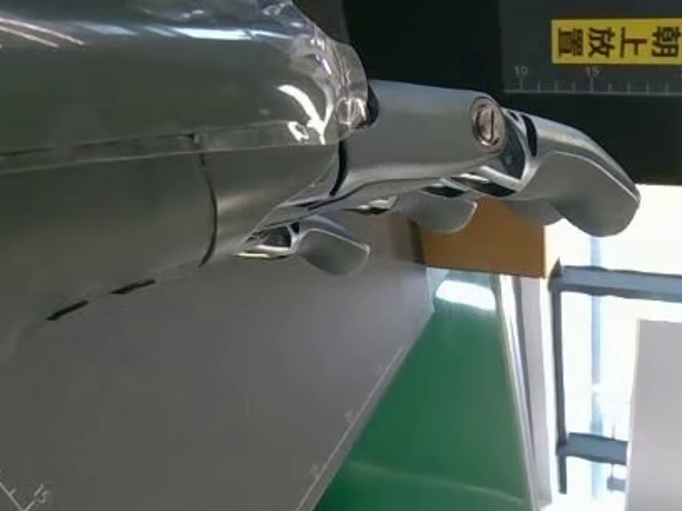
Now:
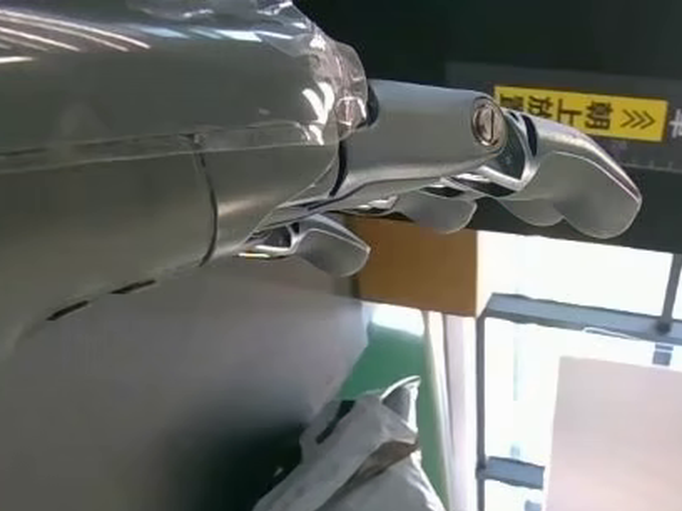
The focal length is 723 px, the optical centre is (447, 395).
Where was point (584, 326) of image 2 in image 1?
[660, 295]
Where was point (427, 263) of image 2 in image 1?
[492, 221]
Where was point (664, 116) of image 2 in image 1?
out of view
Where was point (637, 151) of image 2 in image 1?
out of view
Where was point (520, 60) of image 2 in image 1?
out of view
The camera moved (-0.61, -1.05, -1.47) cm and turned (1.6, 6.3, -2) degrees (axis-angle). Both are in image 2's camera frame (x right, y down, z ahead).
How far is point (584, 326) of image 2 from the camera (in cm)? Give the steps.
Same point in image 1: (660, 295)
Lens distortion: small
Corrected for the turn = (660, 295) rotated by (-1.6, -6.3, 2) degrees = (578, 324)
Shift in x = 578 - 584 = -6 px, too small to triangulate
Depth ≈ 318.0 cm
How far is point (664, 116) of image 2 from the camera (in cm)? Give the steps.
Same point in image 1: out of view, so can't triangulate
Depth ≈ 34.8 cm
